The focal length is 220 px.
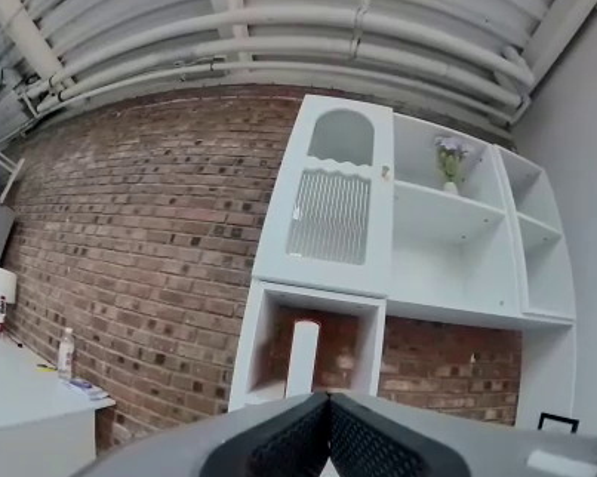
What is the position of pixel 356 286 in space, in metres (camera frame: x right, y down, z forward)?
(0.120, 0.099, 0.447)

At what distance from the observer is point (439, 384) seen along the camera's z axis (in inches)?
22.97

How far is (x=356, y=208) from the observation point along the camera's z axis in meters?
0.539

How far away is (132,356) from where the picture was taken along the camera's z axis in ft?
2.310

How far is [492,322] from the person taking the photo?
49.2cm

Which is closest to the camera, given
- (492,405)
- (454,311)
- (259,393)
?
(259,393)

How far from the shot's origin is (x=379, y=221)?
1.681 feet

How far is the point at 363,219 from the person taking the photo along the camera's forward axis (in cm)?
52.3

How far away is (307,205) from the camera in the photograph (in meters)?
0.549

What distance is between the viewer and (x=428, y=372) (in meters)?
0.606

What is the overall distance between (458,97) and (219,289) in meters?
1.613

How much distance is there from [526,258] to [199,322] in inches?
51.22

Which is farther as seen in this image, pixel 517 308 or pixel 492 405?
pixel 492 405

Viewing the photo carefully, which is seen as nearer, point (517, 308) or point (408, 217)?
point (517, 308)

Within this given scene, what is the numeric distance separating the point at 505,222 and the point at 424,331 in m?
0.460

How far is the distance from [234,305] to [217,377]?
0.257 m

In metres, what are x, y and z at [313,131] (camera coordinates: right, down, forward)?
(0.038, -0.320, 0.654)

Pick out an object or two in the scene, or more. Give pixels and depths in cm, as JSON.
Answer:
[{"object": "cubby", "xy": [313, 348], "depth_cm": 37.4}]
